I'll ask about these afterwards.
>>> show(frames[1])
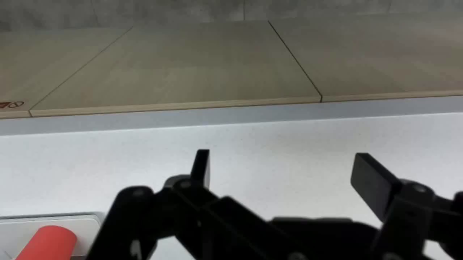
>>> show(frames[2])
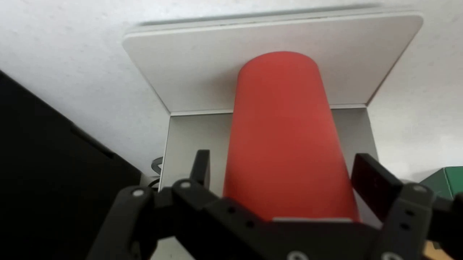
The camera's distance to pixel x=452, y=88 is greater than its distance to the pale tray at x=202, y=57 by 5.9cm.
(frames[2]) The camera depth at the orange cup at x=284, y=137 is 14.0cm.
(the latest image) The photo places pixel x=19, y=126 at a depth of 25.7cm.
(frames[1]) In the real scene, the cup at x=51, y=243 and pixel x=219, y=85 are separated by 37.0cm, point to point.
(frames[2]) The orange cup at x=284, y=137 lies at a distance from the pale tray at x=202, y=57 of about 8.9cm.
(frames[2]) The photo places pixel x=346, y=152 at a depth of 21.8cm.
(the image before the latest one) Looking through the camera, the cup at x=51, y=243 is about 40.0cm away.
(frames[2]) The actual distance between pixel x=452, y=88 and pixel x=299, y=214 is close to 23.0cm.
